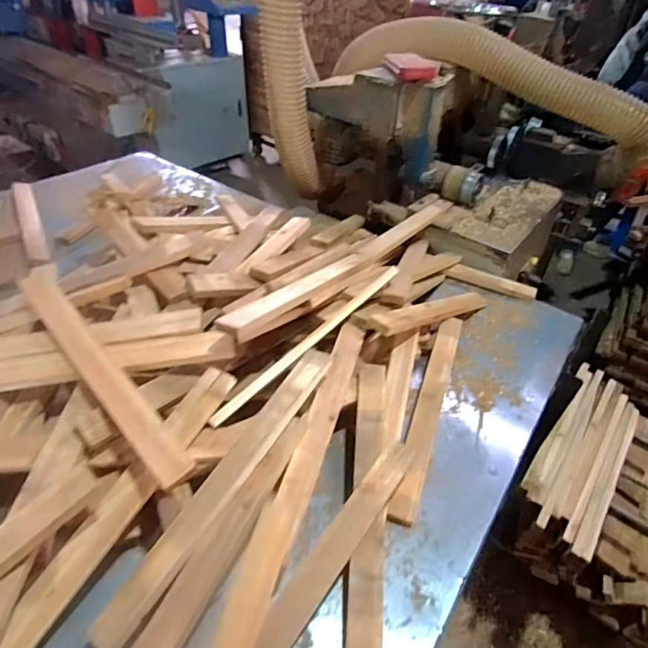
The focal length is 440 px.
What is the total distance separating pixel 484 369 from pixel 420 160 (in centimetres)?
71.9

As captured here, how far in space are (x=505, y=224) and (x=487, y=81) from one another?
0.671m

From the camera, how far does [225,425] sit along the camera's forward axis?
74.3cm

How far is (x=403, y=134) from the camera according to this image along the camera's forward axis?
1361mm

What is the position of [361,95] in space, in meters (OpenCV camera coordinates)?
(0.118, -0.702, 1.357)

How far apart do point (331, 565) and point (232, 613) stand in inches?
6.04

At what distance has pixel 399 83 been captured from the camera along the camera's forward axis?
4.139 ft

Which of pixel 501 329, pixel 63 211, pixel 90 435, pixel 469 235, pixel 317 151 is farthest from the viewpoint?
pixel 317 151

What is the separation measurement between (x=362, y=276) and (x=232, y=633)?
0.772 meters

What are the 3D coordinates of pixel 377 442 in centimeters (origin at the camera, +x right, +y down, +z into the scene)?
(9.6, 21.0, 77.7)

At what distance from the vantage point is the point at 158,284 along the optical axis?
35.02 inches

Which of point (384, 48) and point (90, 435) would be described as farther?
point (384, 48)

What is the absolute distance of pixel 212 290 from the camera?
870 mm

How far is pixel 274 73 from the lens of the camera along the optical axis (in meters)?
1.387

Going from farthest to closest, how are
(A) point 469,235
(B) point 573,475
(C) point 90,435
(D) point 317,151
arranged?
1. (D) point 317,151
2. (A) point 469,235
3. (B) point 573,475
4. (C) point 90,435

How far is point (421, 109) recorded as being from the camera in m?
1.302

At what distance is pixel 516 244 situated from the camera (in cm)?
130.9

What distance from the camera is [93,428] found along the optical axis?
2.237 feet

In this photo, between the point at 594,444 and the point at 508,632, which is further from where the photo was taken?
the point at 508,632

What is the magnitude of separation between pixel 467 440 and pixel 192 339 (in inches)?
22.20

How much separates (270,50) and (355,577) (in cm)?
140.3

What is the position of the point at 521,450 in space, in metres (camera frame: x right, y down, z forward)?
(0.403, 0.258, 0.877)
